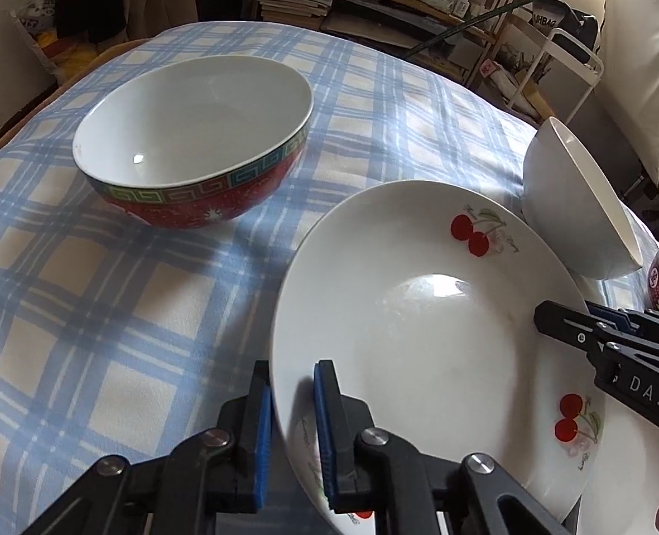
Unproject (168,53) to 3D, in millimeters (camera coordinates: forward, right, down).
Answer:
(272, -155, -220)

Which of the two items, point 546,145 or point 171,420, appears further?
point 546,145

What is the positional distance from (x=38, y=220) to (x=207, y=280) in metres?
0.11

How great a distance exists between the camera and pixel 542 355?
0.539ft

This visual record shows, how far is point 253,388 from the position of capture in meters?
0.10

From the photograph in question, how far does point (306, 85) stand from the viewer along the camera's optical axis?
139mm

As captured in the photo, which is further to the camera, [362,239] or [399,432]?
[362,239]

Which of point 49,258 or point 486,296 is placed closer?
point 49,258

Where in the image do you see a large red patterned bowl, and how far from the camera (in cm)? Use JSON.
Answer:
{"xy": [199, 144], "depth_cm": 16.2}

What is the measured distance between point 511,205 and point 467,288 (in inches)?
4.09

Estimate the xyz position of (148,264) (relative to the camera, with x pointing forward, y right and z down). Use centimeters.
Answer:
(13.6, -7.9, -0.2)

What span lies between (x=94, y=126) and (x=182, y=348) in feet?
0.37

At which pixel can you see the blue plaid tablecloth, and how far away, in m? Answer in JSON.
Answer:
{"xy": [48, 311], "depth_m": 0.110}

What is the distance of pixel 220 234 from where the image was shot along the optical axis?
0.505ft

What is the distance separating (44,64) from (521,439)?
1117mm

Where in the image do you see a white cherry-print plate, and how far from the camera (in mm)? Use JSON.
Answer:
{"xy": [422, 345], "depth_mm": 154}

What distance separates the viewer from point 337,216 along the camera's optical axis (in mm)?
143

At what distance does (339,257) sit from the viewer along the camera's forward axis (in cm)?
14.5

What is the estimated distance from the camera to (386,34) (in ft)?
2.64

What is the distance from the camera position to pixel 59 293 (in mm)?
117
